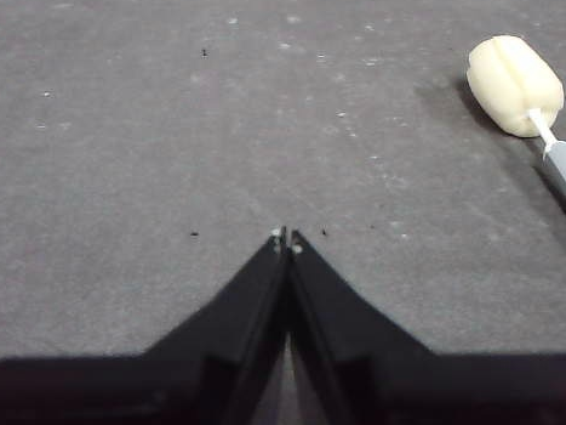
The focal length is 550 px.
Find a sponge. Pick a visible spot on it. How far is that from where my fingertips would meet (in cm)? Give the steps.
Where the fingertips would meet: at (291, 270), depth ≈ 12.3 cm
Sponge: at (510, 79), depth ≈ 38.5 cm
Forward = object depth - fingertip depth = 38.5 - 12.3 = 26.2 cm
Right of the fingertips ≈ 15.5 cm
Down from the fingertips ≈ -7.0 cm
Straight-line distance = √(forward² + right² + down²) = √(26.2² + 15.5² + (-7.0)²) = 31.2 cm
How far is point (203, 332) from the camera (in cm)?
8.5
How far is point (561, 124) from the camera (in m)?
0.413
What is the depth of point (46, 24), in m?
0.548
